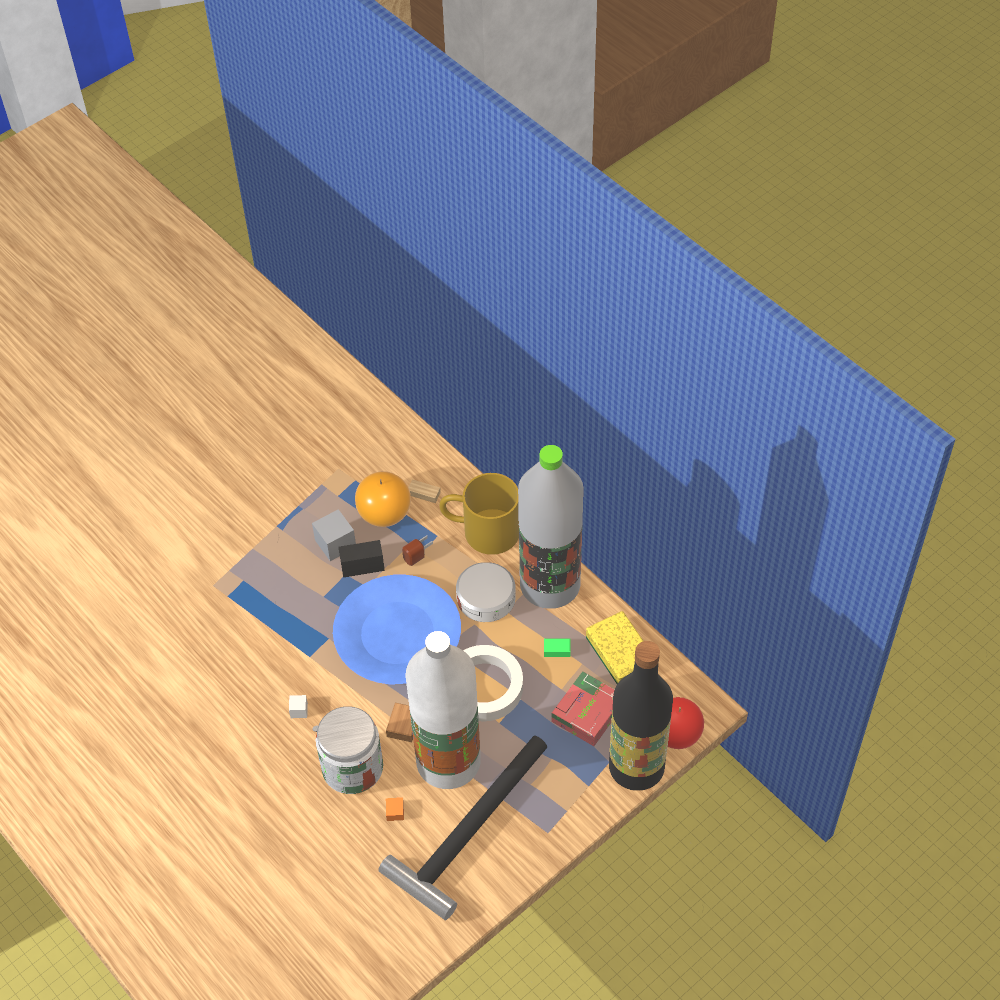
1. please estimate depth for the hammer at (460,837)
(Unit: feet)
7.7 feet
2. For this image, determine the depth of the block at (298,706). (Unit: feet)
8.1 feet
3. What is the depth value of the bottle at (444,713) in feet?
7.3 feet
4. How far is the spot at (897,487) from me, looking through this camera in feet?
8.0 feet
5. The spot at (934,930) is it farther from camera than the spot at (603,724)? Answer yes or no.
yes
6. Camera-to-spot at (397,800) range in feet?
7.8 feet
